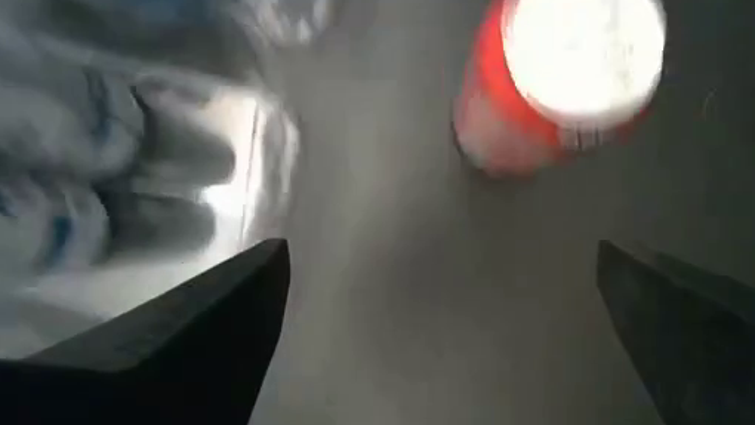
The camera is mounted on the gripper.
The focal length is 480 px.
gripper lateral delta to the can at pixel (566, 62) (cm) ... right: 4.9
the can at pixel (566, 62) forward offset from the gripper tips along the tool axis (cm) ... 7.9
